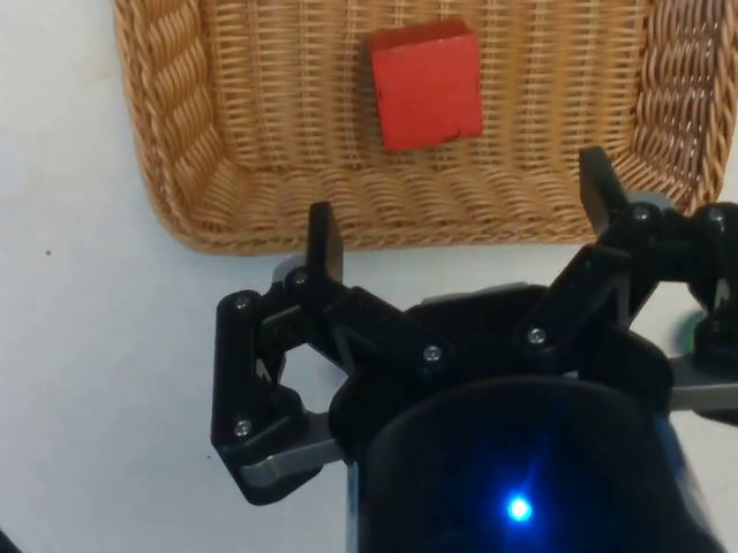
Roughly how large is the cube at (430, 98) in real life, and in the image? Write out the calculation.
Actual span ≈ 6.5 cm
Edge pixels: (419, 24), (438, 145)
Span in the image = sqrt((438 - 419)^2 + (145 - 24)^2) = 122 px
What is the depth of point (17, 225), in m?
0.43
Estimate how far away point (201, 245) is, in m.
0.37
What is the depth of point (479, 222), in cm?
37.8
